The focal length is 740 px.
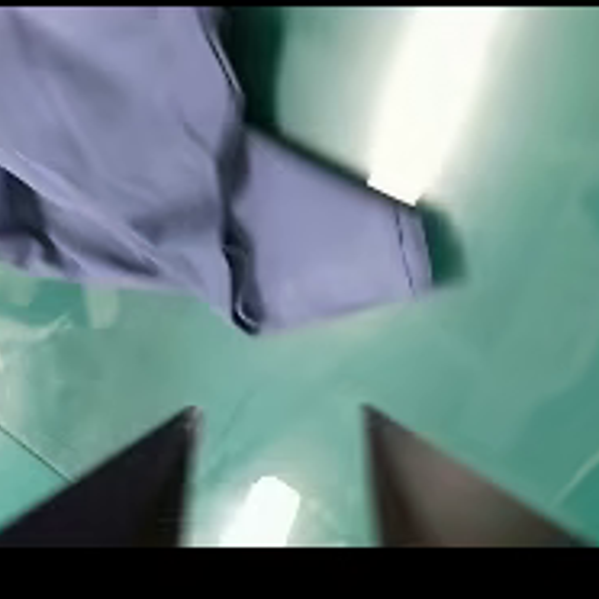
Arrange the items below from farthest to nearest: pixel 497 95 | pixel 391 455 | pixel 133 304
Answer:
1. pixel 133 304
2. pixel 497 95
3. pixel 391 455

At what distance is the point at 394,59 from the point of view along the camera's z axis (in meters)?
0.30

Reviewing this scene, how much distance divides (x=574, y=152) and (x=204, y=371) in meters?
0.21

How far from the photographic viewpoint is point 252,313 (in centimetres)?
35.7

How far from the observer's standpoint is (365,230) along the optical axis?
0.31 metres

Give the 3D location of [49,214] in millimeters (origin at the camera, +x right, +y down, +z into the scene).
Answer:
(-135, -47, 393)

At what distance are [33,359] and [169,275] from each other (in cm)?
16.0

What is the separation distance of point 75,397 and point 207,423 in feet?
0.34

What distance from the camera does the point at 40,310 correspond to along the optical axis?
0.45 m

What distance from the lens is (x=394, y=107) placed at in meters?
0.30

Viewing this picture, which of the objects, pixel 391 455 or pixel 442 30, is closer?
pixel 391 455

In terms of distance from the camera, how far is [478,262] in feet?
1.00

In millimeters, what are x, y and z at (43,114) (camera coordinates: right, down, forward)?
(-125, -90, 353)

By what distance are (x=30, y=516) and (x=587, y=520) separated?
0.27 meters

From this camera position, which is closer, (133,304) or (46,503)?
(46,503)

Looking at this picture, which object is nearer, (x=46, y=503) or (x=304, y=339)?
(x=46, y=503)

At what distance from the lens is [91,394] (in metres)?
0.45

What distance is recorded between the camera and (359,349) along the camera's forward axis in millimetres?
344

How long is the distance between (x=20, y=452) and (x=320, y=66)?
1.159 ft

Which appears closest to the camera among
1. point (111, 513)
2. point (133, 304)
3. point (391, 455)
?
point (111, 513)

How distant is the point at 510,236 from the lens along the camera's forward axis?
0.30m

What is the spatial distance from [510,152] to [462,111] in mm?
24

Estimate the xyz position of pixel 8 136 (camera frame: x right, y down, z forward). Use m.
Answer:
(-0.148, -0.083, 0.367)
